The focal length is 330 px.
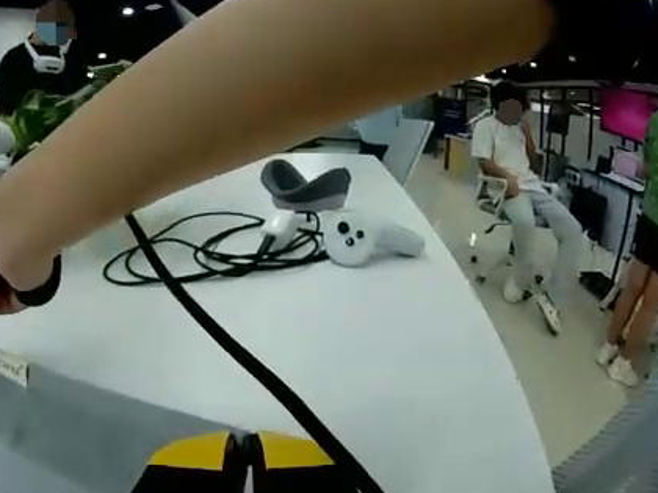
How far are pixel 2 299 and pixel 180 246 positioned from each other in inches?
12.81

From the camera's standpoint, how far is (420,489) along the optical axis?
14.9 cm

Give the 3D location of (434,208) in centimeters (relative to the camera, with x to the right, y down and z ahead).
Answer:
(128.2, -46.3, 385.4)

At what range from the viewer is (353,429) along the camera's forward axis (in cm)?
19.1

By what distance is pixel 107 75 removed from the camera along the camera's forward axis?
373 millimetres

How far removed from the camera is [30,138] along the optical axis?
30.1 cm

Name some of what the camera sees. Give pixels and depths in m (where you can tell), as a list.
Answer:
- black cable (231, 343)
- grey towel (2, 449): 0.108 m

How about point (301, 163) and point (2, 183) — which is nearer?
point (2, 183)

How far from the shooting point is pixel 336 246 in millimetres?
412

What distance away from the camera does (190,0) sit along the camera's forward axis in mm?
2973

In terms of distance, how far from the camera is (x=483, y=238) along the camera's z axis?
10.330 ft

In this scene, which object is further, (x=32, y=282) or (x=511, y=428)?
(x=511, y=428)

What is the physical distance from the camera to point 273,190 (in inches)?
23.06

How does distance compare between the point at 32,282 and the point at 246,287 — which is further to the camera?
the point at 246,287

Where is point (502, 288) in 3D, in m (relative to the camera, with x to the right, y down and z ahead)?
(1.335, 0.275, 2.275)

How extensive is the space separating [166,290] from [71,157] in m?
0.271

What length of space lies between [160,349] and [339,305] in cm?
17.6

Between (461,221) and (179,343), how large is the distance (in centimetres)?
369.1
